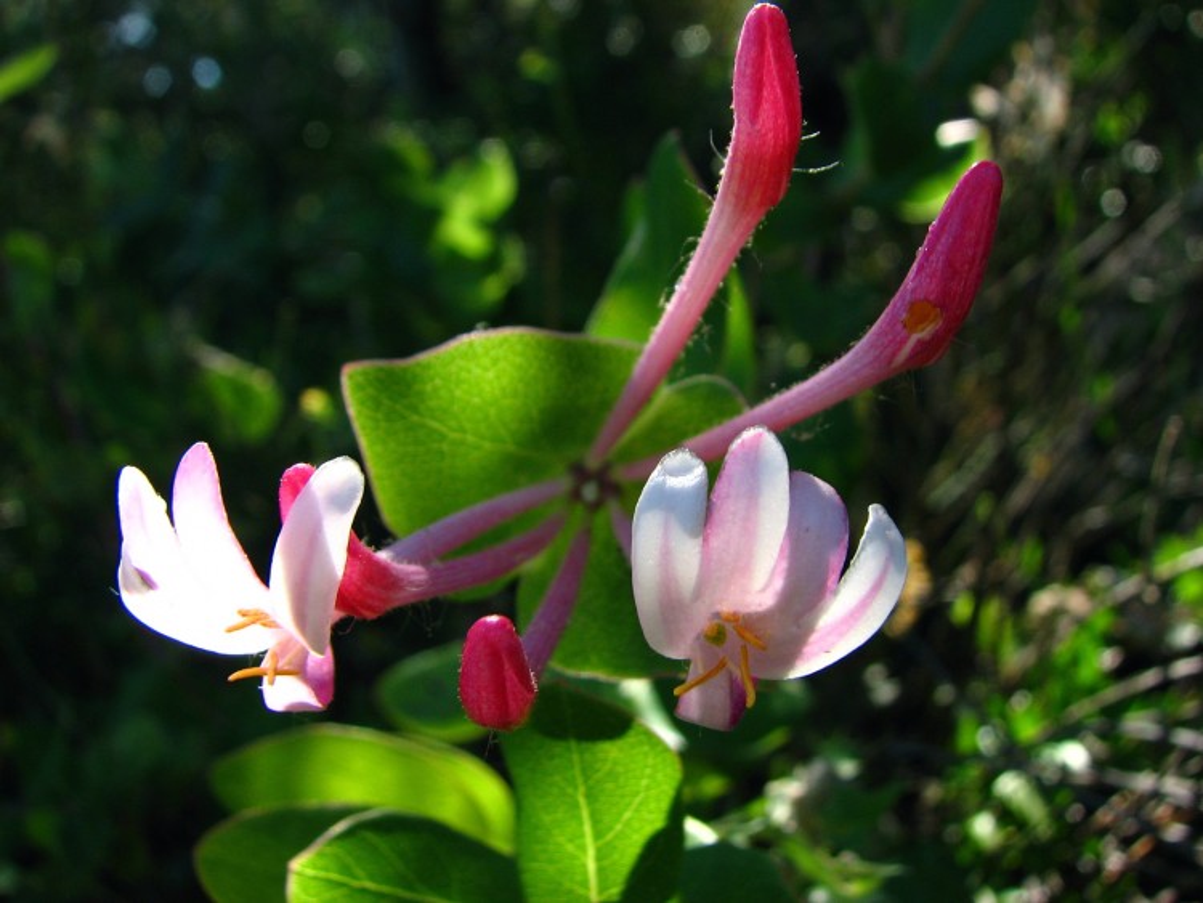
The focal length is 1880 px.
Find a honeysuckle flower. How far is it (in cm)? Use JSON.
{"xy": [753, 573], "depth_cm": 11.3}
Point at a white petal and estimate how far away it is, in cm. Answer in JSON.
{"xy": [669, 552], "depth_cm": 11.1}
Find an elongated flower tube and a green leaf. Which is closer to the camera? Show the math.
Elongated flower tube: at (899, 323), depth ~ 12.7 cm
Green leaf: at (371, 777), depth ~ 16.0 cm
Depths: 12.7 < 16.0
Answer: elongated flower tube
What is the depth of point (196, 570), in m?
0.120
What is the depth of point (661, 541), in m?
0.111
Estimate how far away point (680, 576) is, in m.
0.112
